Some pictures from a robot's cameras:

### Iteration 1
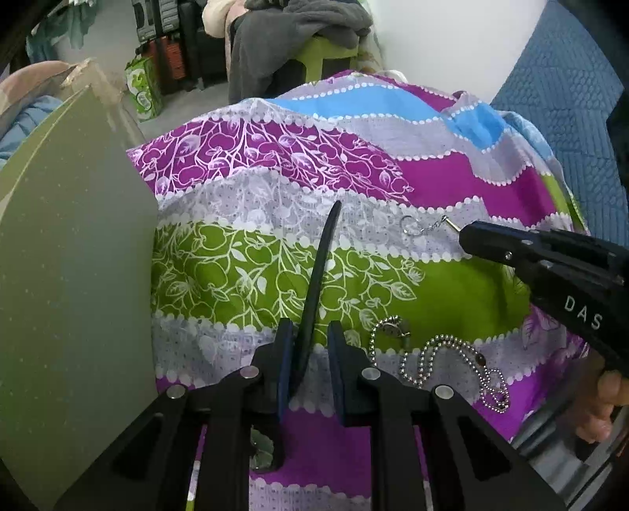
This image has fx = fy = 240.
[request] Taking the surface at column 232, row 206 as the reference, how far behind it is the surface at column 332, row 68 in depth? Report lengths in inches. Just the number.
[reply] 13.6
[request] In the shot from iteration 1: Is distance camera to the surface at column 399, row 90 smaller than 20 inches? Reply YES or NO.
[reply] YES

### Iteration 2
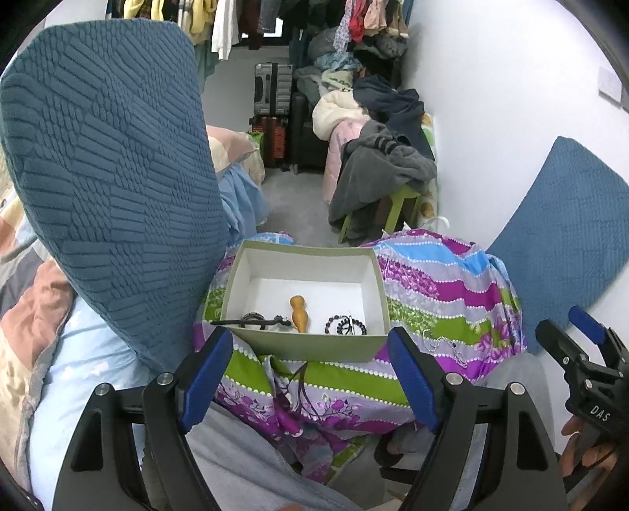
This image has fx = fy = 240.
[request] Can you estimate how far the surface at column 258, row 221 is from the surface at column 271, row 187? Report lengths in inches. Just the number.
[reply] 34.1
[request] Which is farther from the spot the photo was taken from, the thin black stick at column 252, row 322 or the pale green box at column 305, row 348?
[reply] thin black stick
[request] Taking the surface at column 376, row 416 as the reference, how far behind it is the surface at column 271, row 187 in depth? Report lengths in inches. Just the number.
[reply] 49.1
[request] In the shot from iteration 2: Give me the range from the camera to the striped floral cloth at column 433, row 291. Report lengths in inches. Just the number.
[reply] 20.6
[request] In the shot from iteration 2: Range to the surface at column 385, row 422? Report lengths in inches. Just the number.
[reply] 14.4
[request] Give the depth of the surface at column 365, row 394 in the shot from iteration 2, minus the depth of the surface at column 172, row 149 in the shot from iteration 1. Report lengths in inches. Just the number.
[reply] 7.5
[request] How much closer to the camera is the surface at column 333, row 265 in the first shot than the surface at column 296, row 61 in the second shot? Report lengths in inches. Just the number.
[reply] 51.5
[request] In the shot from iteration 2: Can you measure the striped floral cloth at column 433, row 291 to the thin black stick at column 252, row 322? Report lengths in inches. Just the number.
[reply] 16.3
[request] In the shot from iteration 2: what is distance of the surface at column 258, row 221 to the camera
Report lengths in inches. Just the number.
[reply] 32.2
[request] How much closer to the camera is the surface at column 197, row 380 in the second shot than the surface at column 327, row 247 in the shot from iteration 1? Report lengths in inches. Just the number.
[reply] 3.1
